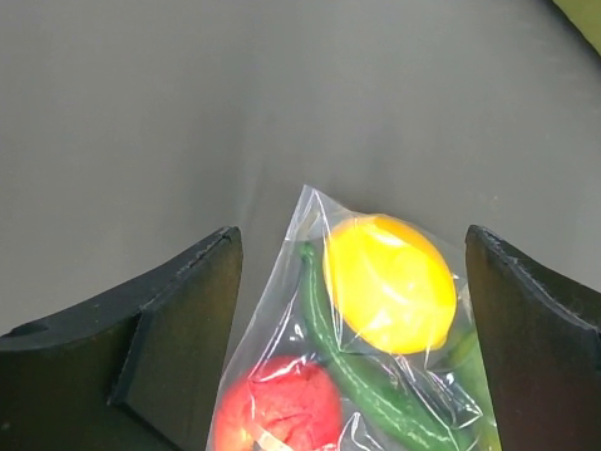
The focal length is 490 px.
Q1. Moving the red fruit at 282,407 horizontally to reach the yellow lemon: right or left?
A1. right

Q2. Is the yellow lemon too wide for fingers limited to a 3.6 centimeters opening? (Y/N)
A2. Y

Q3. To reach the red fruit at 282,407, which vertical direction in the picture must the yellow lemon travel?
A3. down

